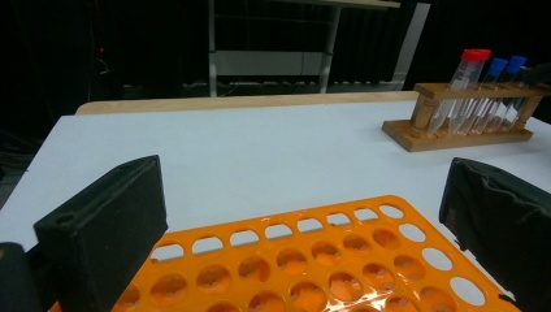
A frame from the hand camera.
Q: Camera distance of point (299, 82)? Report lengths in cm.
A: around 240.1 cm
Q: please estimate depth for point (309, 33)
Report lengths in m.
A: around 2.045 m
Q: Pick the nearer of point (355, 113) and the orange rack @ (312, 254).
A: the orange rack @ (312, 254)
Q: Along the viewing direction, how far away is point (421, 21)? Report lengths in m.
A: around 2.466 m
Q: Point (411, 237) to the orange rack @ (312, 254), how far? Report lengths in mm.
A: around 82 mm
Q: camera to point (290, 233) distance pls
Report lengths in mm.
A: around 189 mm
